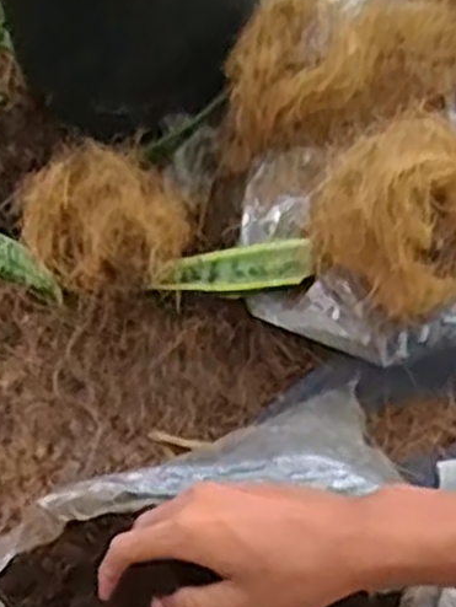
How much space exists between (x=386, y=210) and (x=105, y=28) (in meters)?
0.269

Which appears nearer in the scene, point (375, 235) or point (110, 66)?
point (375, 235)

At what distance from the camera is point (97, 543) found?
603mm

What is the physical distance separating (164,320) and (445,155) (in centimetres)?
23.6

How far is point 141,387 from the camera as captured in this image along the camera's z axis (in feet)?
2.294

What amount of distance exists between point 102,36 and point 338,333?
0.296m

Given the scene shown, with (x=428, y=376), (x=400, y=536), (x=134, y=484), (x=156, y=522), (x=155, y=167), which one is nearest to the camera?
(x=400, y=536)

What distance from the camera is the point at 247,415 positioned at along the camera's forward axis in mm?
703

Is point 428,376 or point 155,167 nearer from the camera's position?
point 428,376

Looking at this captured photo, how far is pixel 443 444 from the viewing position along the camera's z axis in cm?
67.5

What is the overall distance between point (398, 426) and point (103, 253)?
24.6cm

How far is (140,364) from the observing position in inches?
27.90

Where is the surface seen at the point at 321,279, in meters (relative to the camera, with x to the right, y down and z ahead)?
(0.064, -0.016, 0.658)

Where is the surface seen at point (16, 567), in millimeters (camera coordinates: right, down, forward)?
(-140, 174, 609)

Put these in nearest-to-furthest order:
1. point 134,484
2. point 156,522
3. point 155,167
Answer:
point 156,522, point 134,484, point 155,167

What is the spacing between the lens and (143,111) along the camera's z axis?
0.753 m

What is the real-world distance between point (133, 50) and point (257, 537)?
0.412 m

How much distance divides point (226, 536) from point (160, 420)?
0.207 metres

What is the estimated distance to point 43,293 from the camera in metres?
0.736

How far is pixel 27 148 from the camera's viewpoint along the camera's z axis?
80.7 centimetres

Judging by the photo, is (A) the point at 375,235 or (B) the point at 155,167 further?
(B) the point at 155,167

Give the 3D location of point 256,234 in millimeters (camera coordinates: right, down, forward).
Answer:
(21, -50, 705)

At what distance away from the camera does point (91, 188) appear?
0.696 metres
